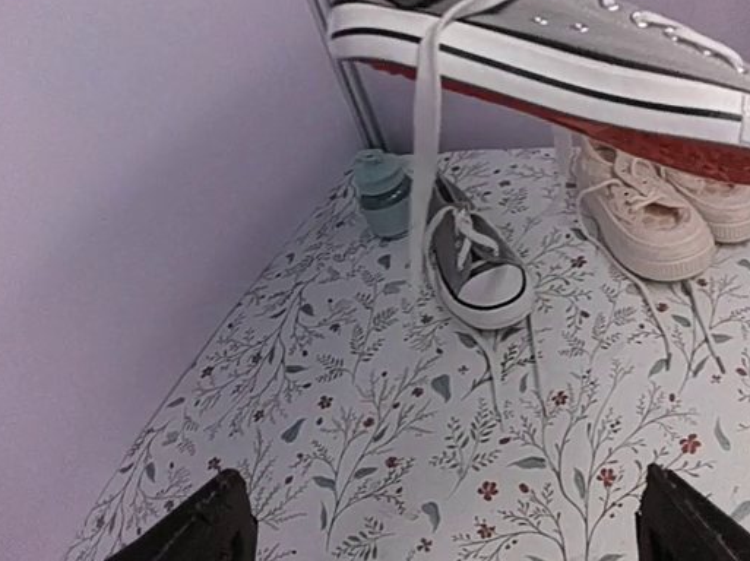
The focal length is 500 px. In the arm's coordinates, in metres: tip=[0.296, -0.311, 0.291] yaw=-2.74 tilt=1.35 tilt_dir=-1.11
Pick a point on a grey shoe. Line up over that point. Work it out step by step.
Grey shoe: at (570, 56)
Going straight down, the gripper lands: below the picture
Gap right in the picture ≈ 0.058 m
Gap up in the picture ≈ 0.149 m
Picture right, in the arm's axes = (cos(yaw), sin(yaw)) = (cos(-2.74), sin(-2.74)) = (-0.920, -0.391)
Picture up, in the arm's axes = (-sin(yaw), cos(yaw)) = (0.391, -0.920)
Move = gap right × picture right + gap up × picture up = 0.058 × (-0.920, -0.391) + 0.149 × (0.391, -0.920) = (0.005, -0.160) m
New position = tip + move = (0.296, -0.311) + (0.005, -0.160) = (0.301, -0.471) m
Length of the move = √(0.005² + (-0.160)²) = 0.160 m
Lined up already (within 0.02 m)? 0.160 ≥ 0.02, so no
